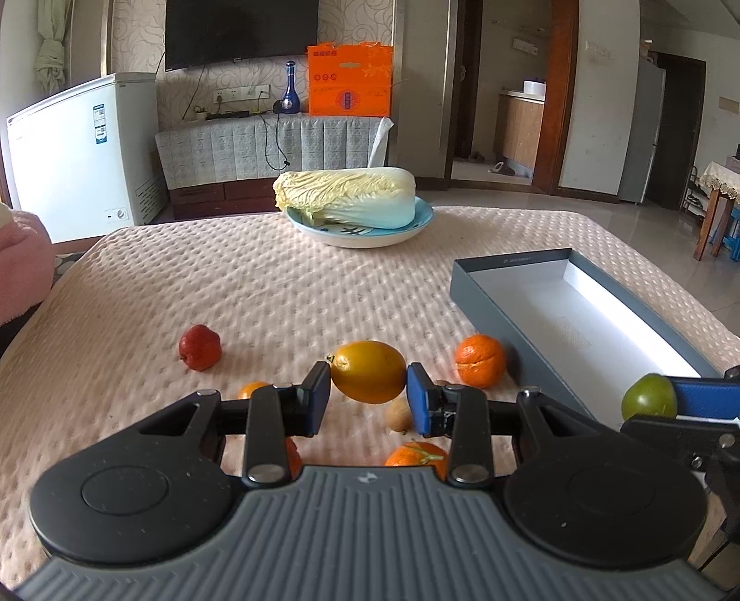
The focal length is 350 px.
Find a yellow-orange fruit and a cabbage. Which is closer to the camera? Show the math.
Yellow-orange fruit: at (369, 371), depth ≈ 15.4 cm
Cabbage: at (345, 197), depth ≈ 44.0 cm
Depths: 15.4 < 44.0
Closer: yellow-orange fruit
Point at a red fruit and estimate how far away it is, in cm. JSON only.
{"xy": [200, 347], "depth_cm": 24.3}
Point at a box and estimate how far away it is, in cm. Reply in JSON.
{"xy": [504, 319], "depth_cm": 26.0}
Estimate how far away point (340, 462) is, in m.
0.196
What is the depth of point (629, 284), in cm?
39.3
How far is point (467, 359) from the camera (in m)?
0.243
